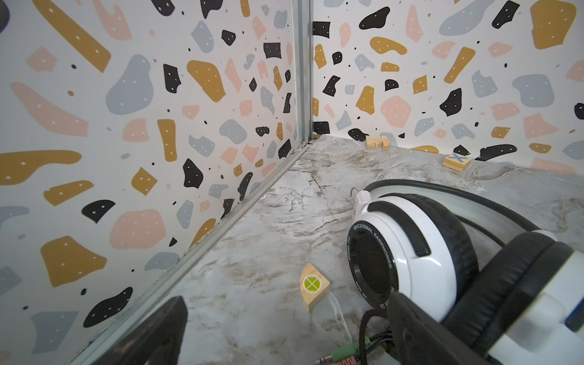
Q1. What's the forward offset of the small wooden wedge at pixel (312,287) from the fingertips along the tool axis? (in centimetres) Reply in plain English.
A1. In the pointing direction, the distance still to close between the jaws and the small wooden wedge at pixel (312,287) is 7.7 cm.

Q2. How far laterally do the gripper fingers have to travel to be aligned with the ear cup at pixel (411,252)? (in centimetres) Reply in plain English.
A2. The sideways correction needed to align the end effector with the ear cup at pixel (411,252) is 8.2 cm to the right.

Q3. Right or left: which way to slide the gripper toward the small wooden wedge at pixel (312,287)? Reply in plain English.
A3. In the photo, the small wooden wedge at pixel (312,287) is found to the right of the gripper.

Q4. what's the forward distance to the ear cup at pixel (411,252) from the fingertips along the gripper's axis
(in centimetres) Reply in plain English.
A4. Only counting the approach direction, the ear cup at pixel (411,252) is forward of the fingertip plane by 4.2 cm.

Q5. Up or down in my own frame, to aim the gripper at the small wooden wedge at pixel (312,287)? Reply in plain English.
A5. In the gripper's own frame, pointing straight at the small wooden wedge at pixel (312,287) requires the gripper to move down.

